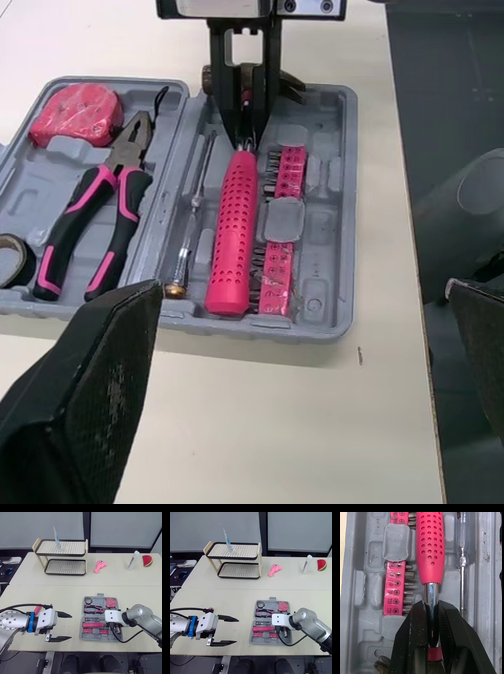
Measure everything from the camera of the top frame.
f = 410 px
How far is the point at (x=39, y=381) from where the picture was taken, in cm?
about 6.2 centimeters

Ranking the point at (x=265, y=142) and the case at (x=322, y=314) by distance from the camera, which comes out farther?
the point at (x=265, y=142)

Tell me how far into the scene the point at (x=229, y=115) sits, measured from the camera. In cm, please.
about 25.9 centimeters

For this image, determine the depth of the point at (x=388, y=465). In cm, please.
about 19.8 centimeters

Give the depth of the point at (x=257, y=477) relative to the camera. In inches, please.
about 7.9 inches

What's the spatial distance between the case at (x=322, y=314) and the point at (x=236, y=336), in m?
about 0.050 meters

